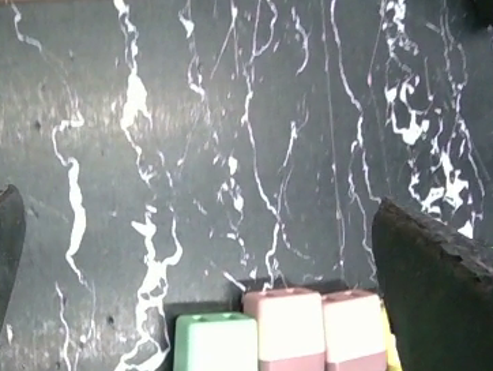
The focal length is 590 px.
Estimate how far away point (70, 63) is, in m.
0.309
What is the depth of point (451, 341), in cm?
10.2
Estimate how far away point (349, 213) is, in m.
0.370
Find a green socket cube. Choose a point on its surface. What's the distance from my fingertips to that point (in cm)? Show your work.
Where the fingertips would meet: pixel (193, 204), depth ≈ 14.9 cm
Green socket cube: pixel (215, 336), depth ≈ 30.3 cm
Forward = object depth - fingertip depth = 30.3 - 14.9 = 15.4 cm
Right of the fingertips ≈ 0.9 cm
Down from the fingertips ≈ 8.6 cm
Distance = √(forward² + right² + down²) = √(15.4² + 0.9² + 8.6²) = 17.7 cm
